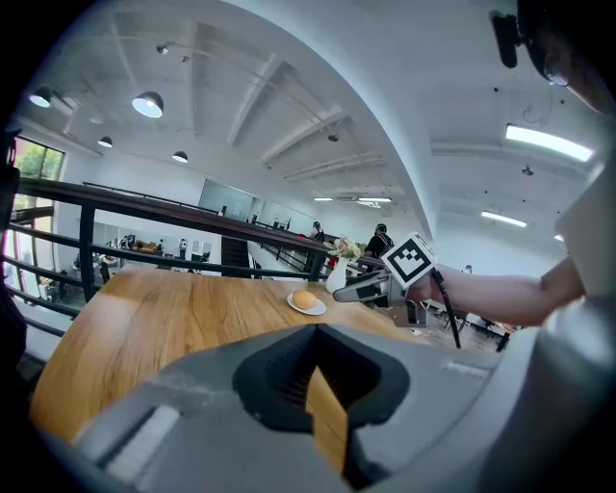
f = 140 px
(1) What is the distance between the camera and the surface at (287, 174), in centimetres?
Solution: About 630.7 centimetres.
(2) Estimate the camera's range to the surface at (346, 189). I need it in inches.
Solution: Estimated at 218.5 inches.
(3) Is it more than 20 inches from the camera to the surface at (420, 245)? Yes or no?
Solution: no
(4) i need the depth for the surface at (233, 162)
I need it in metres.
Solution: Roughly 5.293 metres.
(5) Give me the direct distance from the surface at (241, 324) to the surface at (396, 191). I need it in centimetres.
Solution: approx 538.8 centimetres
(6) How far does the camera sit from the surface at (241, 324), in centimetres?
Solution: 32.8 centimetres.
